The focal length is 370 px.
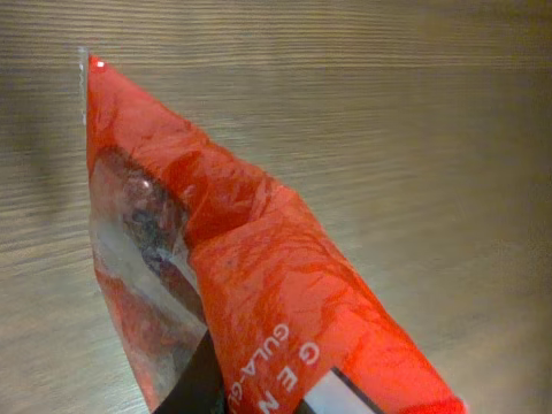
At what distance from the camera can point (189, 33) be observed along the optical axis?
224mm

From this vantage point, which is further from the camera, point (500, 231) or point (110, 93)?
point (500, 231)

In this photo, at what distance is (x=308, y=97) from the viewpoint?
0.889 feet

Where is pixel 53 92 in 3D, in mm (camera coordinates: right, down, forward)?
(-118, -60, 193)

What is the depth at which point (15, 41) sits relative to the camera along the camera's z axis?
0.597 ft

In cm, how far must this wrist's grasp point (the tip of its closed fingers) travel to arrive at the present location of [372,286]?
24.9

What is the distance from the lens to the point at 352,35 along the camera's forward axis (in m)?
0.283

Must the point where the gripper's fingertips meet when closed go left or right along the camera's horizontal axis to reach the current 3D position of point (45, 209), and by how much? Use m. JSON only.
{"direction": "left", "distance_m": 0.122}

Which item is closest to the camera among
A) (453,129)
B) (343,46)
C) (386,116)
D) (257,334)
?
(257,334)

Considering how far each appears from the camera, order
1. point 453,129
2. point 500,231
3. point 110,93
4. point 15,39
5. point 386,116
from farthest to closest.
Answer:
point 500,231 → point 453,129 → point 386,116 → point 15,39 → point 110,93

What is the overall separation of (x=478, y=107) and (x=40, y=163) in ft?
1.235

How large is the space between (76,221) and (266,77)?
15.0cm

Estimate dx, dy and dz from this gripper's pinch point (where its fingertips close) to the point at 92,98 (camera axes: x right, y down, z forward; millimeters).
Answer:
(-62, -73, 34)

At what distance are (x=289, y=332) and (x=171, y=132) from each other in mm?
72

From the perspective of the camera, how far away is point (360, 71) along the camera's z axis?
0.956 feet

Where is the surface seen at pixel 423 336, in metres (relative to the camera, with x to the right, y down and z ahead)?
(0.146, 0.128, 0.371)

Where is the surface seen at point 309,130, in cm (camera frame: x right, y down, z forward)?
(2.5, -5.6, 27.5)

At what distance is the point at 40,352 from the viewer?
0.673ft

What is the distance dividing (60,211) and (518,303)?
0.492 meters

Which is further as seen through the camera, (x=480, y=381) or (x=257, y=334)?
(x=480, y=381)

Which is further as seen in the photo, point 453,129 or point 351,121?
point 453,129

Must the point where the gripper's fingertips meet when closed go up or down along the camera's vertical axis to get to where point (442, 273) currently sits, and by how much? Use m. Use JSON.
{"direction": "down", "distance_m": 0.031}

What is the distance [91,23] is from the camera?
0.197m

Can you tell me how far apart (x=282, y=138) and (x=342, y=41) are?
0.089 m

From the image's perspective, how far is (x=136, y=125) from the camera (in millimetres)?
115

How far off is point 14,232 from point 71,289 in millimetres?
43

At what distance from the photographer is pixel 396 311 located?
0.346 m
